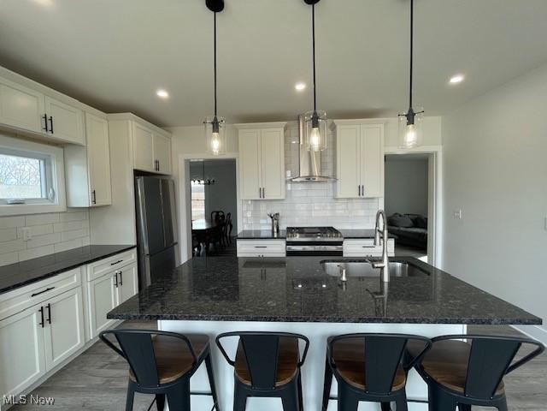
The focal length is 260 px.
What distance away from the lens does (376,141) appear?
3.56m

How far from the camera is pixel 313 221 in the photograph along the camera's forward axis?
4016mm

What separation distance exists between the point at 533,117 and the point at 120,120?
14.3 ft

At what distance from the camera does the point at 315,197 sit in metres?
3.99

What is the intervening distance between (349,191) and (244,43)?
2.32 metres

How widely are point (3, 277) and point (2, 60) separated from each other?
5.82ft

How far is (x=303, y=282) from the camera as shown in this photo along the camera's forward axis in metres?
1.63

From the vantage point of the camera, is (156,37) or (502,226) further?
(502,226)

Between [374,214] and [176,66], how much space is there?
3228mm

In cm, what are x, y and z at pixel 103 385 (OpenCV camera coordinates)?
(-130, 137, 198)

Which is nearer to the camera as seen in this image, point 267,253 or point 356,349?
point 356,349

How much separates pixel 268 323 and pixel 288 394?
0.40 m

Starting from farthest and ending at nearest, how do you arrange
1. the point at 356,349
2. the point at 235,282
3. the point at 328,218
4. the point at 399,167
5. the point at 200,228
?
the point at 399,167
the point at 200,228
the point at 328,218
the point at 235,282
the point at 356,349

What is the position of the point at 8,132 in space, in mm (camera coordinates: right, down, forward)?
(-2275, -628, 2234)

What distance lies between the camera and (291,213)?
4.02 meters

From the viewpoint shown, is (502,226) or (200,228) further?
(200,228)

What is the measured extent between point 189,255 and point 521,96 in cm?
456

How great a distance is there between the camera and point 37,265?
220 cm

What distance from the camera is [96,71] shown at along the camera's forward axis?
7.78 feet

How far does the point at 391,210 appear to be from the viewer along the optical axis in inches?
330

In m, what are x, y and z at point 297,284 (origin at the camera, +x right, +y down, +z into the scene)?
(0.15, 0.48, 1.58)

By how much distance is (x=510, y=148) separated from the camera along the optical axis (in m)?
2.73

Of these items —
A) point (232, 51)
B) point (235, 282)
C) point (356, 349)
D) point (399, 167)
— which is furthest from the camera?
point (399, 167)
